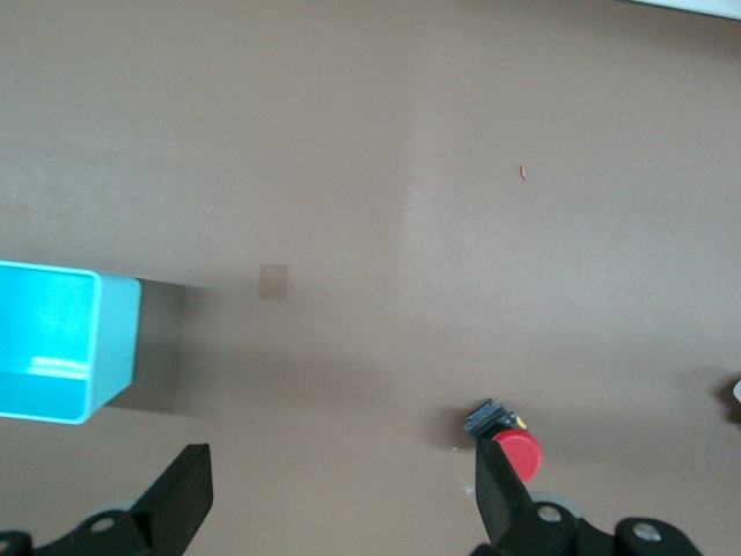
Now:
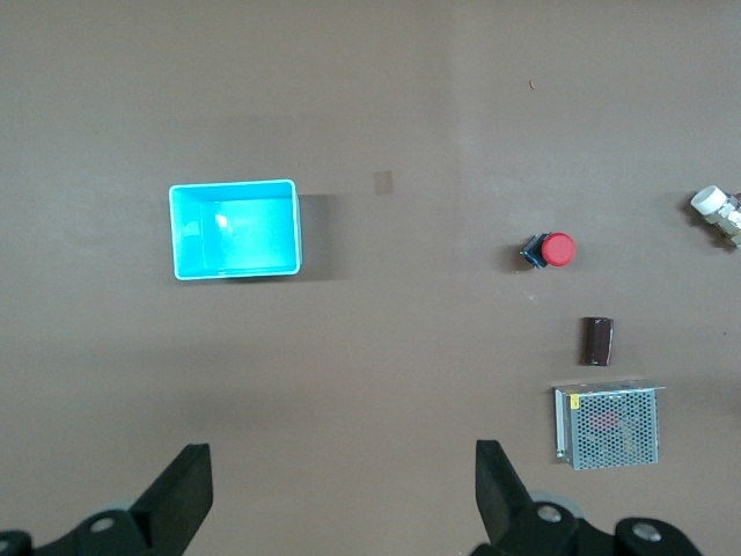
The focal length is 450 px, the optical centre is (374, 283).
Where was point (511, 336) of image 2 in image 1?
[428, 542]
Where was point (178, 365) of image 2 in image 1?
out of view
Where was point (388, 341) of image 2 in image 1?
[242, 518]
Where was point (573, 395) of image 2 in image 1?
out of view
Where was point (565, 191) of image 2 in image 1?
[547, 341]
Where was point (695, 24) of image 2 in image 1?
out of view
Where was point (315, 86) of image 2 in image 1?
[195, 119]
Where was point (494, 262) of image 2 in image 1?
[422, 429]
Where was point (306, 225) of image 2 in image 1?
[146, 325]
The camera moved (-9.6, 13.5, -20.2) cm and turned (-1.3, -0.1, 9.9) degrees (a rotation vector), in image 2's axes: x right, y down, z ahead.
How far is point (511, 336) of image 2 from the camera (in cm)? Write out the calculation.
Match in image 1: (428, 542)
Lens distortion: small
With the camera's turn undone = (428, 542) rotated by (1.3, 0.1, -9.9) degrees = (470, 516)
Shift in y = 516 - 336 = 180 px
Pixels from centre = 516 - 283 = 233 px
Depth = (focal length * move down - pixels from centre * move ahead) / shift = (450 * 13.5 - 233 * (-20.2)) / 180 = (6075 - (-4706.6)) / 180 = 10781.6 / 180 = 59.9 cm
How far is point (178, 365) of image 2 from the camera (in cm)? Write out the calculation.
Match in image 1: out of view, so can't triangulate
Depth ~ 58.9 cm
